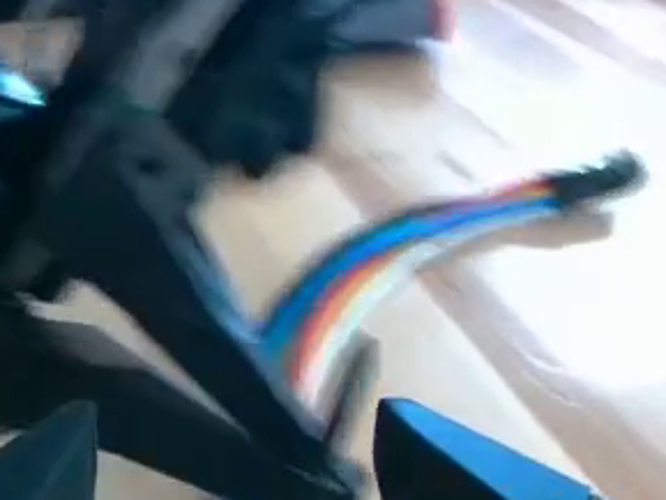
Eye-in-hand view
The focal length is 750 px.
Depth to pixel <97, 123>, please.

11.7 cm

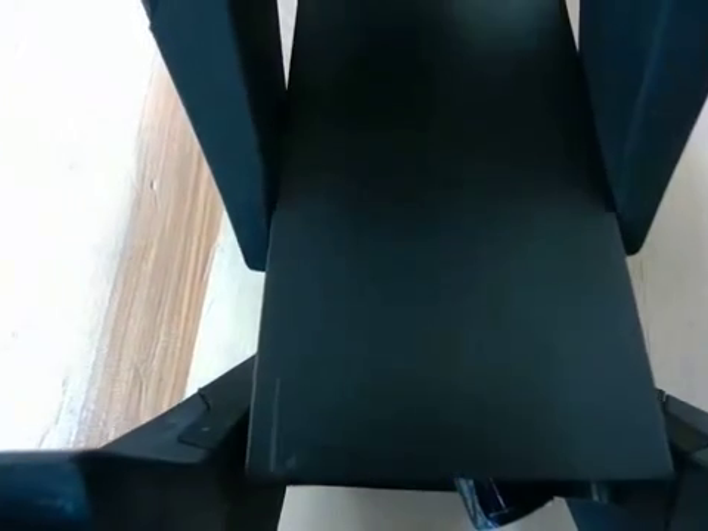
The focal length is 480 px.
Depth to pixel <74, 376>, please.

12.6 cm

